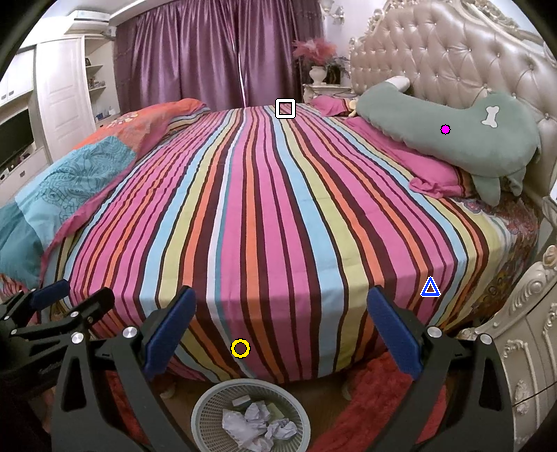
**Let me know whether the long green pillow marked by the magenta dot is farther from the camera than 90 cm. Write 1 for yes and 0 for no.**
0

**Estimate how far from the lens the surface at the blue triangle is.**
27.6 cm

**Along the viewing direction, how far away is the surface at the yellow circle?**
30.4 cm

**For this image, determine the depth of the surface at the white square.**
132.5 cm

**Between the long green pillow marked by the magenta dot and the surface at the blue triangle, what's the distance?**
42.6 cm

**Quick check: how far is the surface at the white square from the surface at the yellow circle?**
145.7 cm

